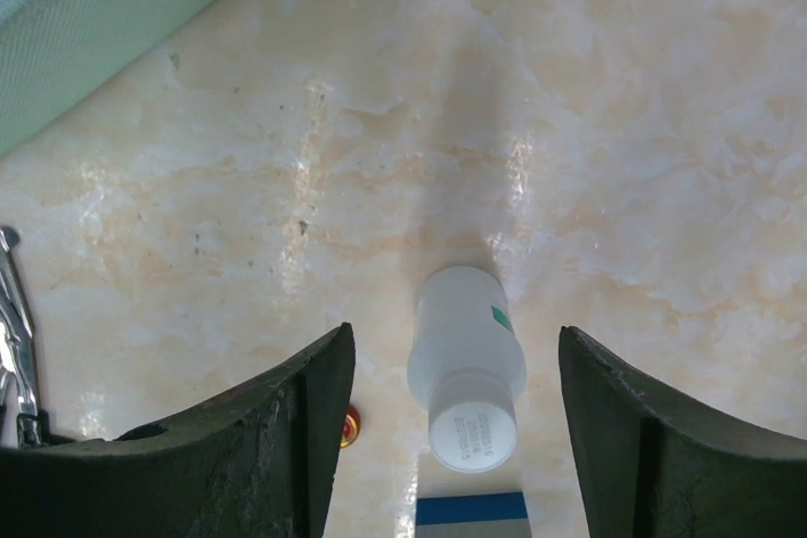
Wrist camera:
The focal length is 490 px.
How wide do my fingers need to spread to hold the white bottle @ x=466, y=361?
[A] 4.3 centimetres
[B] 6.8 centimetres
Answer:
[A] 4.3 centimetres
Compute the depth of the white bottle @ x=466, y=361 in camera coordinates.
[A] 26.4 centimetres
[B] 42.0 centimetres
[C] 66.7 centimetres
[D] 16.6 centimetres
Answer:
[D] 16.6 centimetres
